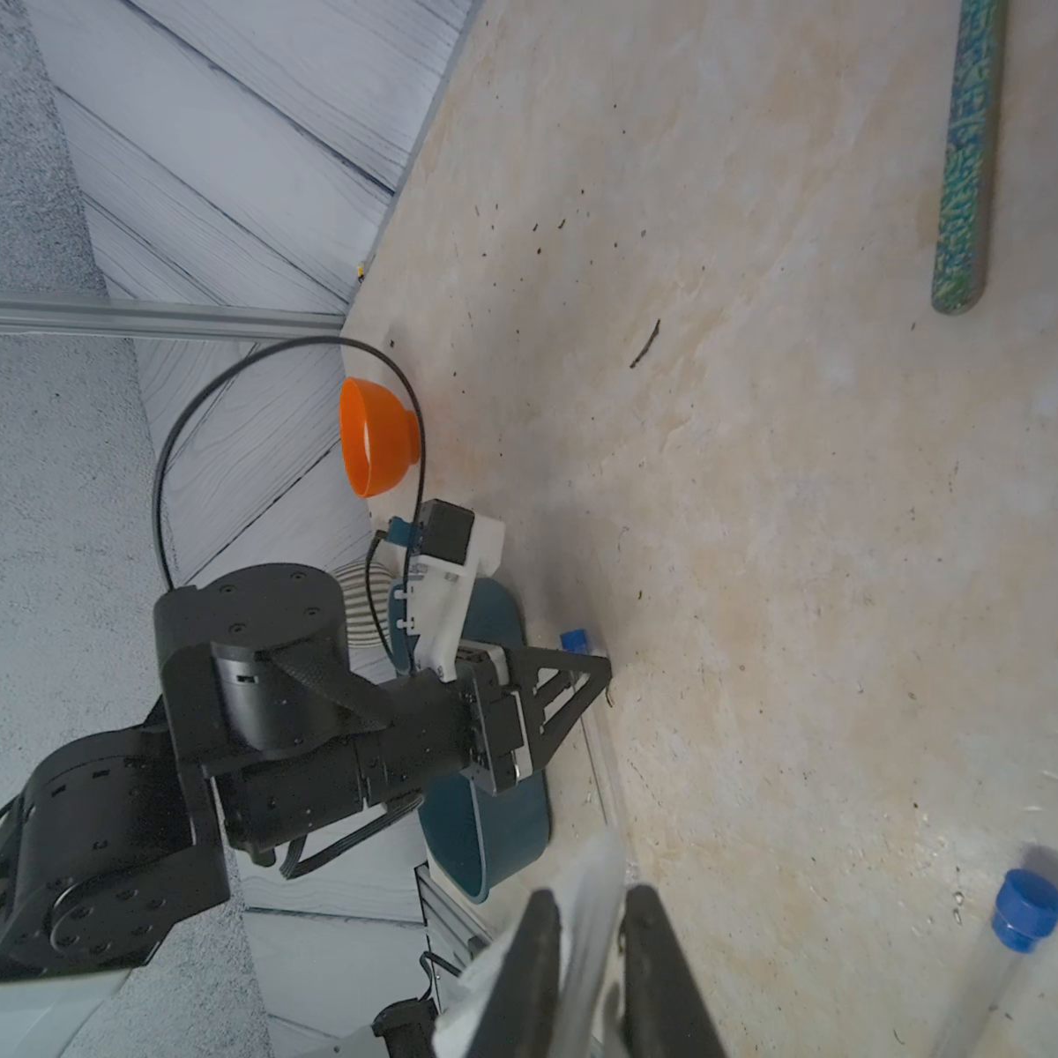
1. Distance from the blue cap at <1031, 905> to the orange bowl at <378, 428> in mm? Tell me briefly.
They're about 533 mm apart.
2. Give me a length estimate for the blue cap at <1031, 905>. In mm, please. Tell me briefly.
It measures roughly 24 mm.
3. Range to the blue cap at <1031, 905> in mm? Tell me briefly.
About 183 mm from the camera.
